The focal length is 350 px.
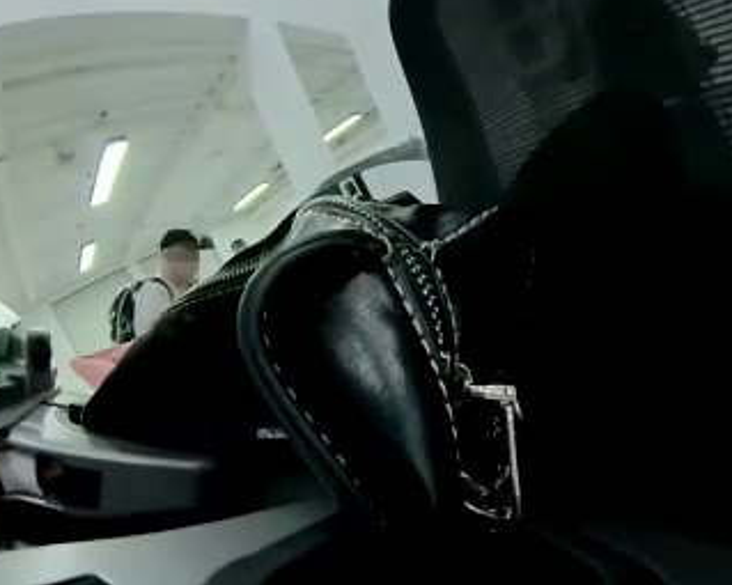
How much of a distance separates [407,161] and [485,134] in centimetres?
130.9

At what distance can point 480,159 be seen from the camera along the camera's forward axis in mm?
242

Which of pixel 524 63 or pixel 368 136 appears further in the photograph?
pixel 368 136

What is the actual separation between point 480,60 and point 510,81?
39mm

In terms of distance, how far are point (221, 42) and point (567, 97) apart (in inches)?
111.87

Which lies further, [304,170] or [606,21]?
[304,170]

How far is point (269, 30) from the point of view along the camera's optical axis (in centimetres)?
200.2

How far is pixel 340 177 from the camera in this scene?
58.62 inches

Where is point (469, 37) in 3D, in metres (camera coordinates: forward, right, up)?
(0.223, 0.069, 0.195)

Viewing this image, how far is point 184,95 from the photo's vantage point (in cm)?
259.4

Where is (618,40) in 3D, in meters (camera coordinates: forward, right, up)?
(0.122, 0.117, 0.130)

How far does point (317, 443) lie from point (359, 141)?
175.98 inches

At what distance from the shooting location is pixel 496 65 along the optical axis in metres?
0.20

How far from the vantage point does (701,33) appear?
0.09m

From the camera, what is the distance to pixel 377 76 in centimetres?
246.0

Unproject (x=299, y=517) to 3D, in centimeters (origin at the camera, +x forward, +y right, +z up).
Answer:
(7.8, -1.9, -5.5)

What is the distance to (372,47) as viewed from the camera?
2373 mm

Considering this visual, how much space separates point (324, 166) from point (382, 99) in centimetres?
88.9

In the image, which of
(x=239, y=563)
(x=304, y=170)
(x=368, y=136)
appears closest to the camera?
(x=239, y=563)

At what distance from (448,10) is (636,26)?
0.562 ft

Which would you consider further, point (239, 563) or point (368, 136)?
point (368, 136)

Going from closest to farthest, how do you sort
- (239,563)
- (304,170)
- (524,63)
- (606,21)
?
(239,563) → (606,21) → (524,63) → (304,170)

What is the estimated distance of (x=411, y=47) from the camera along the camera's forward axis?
0.953 ft
